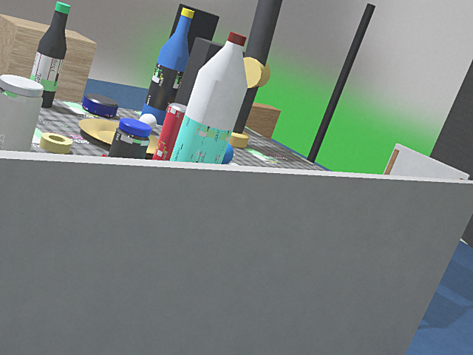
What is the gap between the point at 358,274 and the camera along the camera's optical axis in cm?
119.0

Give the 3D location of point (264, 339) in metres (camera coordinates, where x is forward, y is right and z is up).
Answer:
(1.048, 0.049, -0.280)

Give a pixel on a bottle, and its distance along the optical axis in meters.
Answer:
[213, 106], 1.007 meters

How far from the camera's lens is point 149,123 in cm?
145.8

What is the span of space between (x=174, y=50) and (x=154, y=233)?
880mm

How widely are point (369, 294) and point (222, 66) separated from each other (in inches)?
23.10

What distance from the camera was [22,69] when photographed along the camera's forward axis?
288.6 cm

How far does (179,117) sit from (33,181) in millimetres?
609

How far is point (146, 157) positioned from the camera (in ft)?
4.183

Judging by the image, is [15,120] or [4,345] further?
[15,120]

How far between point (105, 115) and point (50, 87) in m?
0.154

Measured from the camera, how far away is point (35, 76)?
4.418 ft

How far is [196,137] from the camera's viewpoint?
102.3 cm

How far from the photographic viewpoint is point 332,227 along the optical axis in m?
1.039

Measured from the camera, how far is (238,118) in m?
1.633

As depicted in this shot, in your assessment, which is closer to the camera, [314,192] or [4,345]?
[4,345]

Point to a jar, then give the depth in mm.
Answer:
(18, 112), 957 mm

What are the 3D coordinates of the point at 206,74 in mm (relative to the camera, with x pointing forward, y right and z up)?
(1005, -50, 171)

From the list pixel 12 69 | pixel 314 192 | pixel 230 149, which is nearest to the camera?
pixel 314 192
